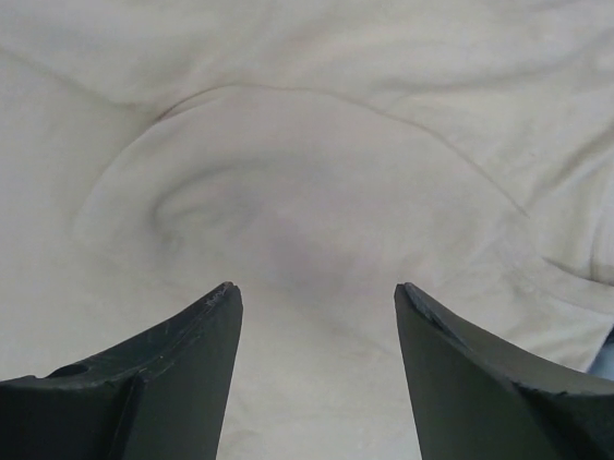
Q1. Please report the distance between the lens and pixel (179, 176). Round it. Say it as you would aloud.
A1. Twenty-one centimetres.

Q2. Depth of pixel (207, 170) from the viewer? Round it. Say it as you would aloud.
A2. Twenty-one centimetres.

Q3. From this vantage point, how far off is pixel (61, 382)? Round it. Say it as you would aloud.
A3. Six centimetres.

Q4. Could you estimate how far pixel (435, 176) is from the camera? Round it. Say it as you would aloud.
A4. Twenty-three centimetres.

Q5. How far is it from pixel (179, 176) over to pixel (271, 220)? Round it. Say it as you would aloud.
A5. Five centimetres.

